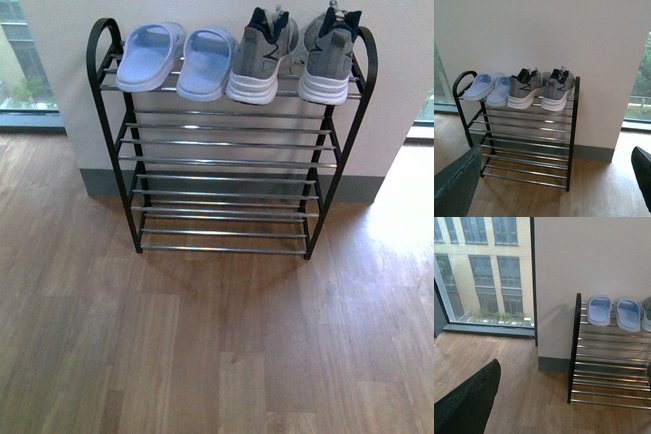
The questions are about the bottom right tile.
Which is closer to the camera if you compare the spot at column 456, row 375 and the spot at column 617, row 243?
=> The spot at column 617, row 243.
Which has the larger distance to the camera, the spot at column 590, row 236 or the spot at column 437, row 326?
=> The spot at column 437, row 326.
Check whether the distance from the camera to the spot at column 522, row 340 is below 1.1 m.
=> No.
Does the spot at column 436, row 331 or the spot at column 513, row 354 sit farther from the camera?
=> The spot at column 436, row 331.
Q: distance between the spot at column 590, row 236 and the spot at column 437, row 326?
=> About 1.41 m.
